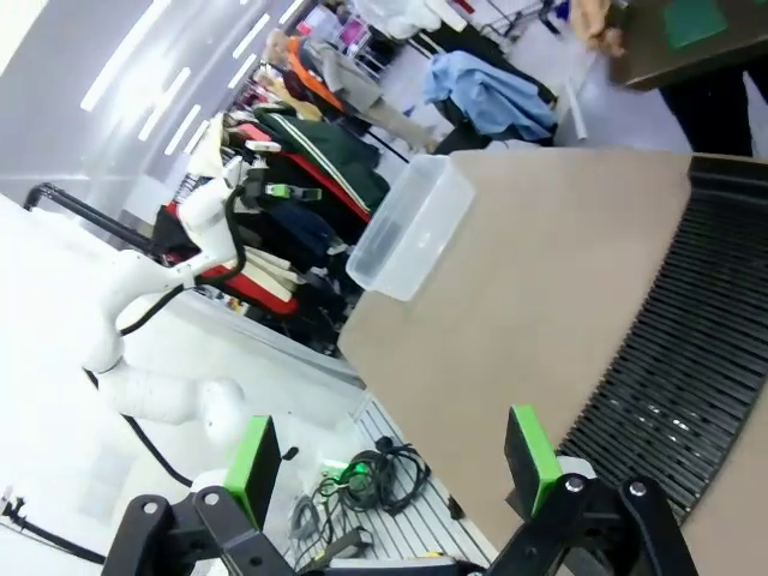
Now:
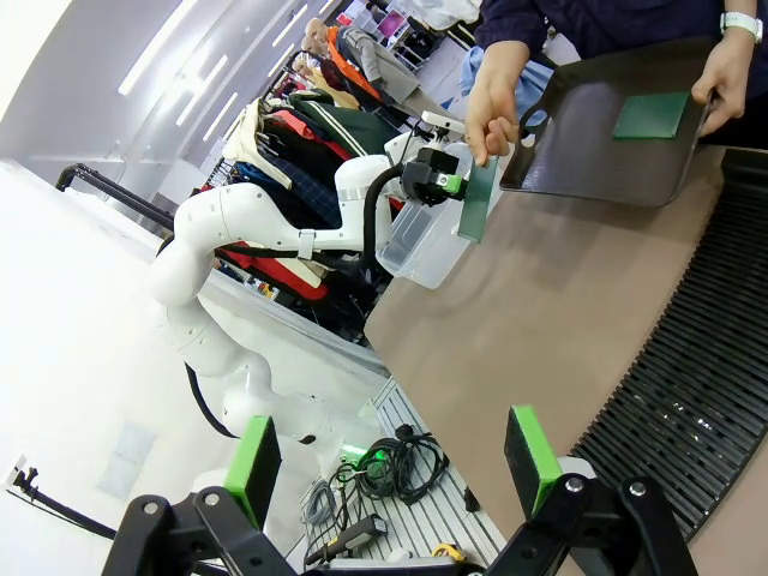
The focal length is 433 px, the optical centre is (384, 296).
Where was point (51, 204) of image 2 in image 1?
[18, 224]
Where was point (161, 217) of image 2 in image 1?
[127, 235]
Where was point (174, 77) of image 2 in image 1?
[138, 89]
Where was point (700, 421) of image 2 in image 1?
[676, 422]
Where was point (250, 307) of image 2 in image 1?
[220, 324]
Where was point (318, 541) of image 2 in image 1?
[305, 556]
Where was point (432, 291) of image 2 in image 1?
[405, 302]
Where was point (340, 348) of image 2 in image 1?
[313, 361]
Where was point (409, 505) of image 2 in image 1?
[394, 516]
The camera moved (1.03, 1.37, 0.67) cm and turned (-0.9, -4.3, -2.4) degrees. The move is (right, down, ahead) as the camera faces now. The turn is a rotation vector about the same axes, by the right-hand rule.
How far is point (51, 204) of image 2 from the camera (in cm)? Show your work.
Same point in image 1: (18, 224)
Lens distortion: too large to triangulate
Estimated depth ≈ 151.6 cm
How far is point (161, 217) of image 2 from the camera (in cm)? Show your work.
Same point in image 1: (127, 235)
Lens distortion: too large to triangulate
Estimated depth ≈ 204.6 cm
